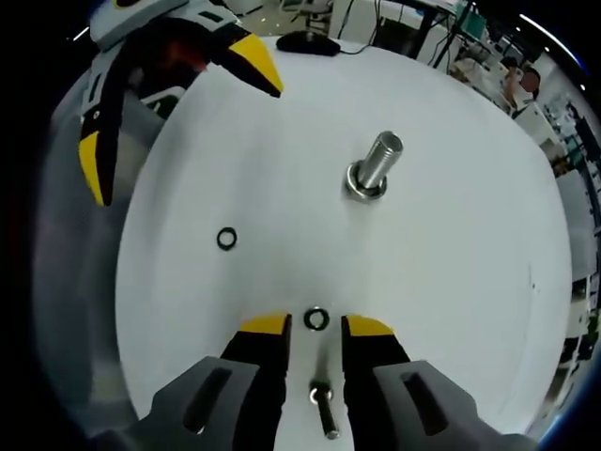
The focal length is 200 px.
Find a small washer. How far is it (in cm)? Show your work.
Pixel: (316, 319)
Edge pixels: (303, 318), (329, 318)
Size in pixels = 329 - 303 = 26 px
True size ~ 1.9 cm
Distance from the camera = focal length * true size / size in pixels = 200 * 1.9 / 26 = 14.6 cm
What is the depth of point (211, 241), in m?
0.150
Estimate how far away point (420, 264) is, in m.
0.155
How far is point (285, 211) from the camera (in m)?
0.160
